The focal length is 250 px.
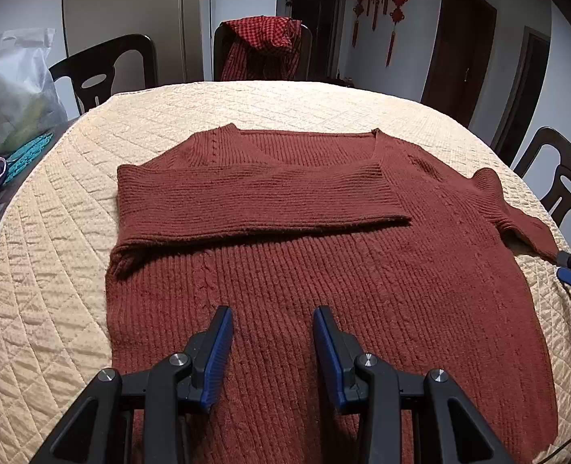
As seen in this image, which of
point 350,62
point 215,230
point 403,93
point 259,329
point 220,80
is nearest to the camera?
point 259,329

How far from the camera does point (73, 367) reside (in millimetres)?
89

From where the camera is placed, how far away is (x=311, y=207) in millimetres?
184

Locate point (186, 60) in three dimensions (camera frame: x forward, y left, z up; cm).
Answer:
(77.2, 38.5, 70.2)

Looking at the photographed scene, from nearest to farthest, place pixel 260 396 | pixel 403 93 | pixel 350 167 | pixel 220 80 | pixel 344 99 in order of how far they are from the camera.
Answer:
pixel 260 396 → pixel 350 167 → pixel 344 99 → pixel 220 80 → pixel 403 93

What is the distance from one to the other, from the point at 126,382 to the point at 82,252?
0.139 metres

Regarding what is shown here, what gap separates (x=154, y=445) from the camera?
36mm

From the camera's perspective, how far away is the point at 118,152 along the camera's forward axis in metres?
0.249

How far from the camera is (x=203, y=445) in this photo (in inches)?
2.94

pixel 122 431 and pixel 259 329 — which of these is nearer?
pixel 122 431

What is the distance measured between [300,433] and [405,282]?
11.0 cm

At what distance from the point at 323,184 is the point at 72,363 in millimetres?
226

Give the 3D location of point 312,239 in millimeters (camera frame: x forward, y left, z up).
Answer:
(165, -18, -5)

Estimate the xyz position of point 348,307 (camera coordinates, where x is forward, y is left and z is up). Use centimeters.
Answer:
(13.1, -3.6, -4.2)

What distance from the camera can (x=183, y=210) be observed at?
165 millimetres

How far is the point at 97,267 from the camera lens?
5.48 inches

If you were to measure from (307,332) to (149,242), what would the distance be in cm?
10.7

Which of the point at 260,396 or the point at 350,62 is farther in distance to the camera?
the point at 350,62

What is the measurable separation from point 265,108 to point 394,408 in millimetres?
392

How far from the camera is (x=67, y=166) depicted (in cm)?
23.2

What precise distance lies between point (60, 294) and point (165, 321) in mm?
96

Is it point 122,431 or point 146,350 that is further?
point 146,350

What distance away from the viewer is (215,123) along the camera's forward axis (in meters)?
0.302
